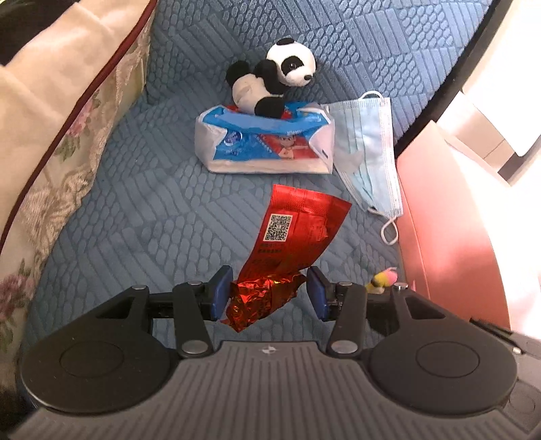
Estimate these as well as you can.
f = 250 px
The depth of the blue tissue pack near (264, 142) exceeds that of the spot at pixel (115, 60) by nine centimetres.
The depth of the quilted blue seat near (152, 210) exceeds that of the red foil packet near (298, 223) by nine centimetres.
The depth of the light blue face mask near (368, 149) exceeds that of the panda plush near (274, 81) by eight centimetres.
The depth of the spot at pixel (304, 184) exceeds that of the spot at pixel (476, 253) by eleven centimetres.
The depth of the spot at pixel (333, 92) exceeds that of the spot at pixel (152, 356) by twenty-four centimetres.
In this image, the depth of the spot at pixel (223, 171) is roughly twenty-six centimetres.
